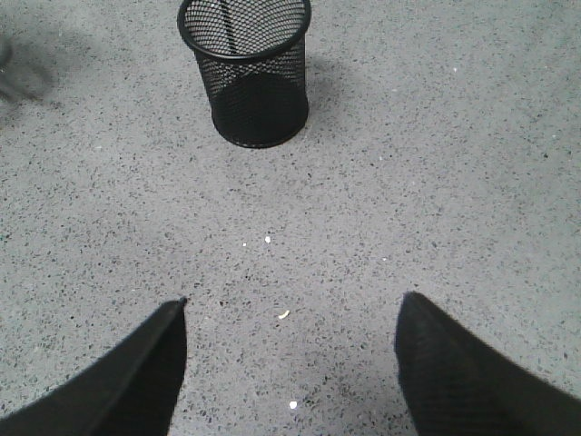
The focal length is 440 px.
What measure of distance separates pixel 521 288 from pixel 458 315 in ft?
0.155

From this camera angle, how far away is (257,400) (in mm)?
270

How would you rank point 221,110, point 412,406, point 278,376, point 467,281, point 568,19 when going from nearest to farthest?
point 412,406 → point 278,376 → point 467,281 → point 221,110 → point 568,19

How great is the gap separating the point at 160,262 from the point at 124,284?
0.028 metres

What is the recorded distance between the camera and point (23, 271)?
1.043 feet

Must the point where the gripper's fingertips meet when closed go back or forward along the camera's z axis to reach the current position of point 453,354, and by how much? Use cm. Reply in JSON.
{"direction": "back", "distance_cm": 3.5}

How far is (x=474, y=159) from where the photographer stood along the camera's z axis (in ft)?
1.141

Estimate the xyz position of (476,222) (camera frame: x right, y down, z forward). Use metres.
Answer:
(0.131, 0.010, 0.321)

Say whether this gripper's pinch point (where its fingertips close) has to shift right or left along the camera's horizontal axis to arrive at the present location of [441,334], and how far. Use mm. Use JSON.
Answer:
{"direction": "right", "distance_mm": 29}

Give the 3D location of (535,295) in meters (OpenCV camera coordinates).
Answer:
(0.158, 0.057, 0.294)

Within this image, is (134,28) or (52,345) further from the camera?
(134,28)

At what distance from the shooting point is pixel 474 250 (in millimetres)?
311

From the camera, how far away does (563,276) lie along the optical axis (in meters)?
0.299

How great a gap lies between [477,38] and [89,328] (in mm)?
401

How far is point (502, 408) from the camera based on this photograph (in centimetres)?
6.5

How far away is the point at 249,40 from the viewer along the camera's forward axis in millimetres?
361

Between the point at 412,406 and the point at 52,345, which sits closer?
the point at 412,406

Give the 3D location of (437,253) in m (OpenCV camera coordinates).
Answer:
(0.100, 0.032, 0.311)

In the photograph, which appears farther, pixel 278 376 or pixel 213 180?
pixel 213 180

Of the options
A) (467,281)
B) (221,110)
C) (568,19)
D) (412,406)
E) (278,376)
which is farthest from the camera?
(568,19)

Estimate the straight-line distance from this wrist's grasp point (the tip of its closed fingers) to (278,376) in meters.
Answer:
0.175

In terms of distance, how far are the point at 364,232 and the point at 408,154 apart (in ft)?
0.258

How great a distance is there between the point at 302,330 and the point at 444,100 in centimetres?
22.8

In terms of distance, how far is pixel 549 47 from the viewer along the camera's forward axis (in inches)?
15.89

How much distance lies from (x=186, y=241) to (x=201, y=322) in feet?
0.201

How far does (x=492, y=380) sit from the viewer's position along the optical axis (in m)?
0.074

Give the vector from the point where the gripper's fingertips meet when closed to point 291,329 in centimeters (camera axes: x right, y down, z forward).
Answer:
(-0.2, 4.7, 17.2)
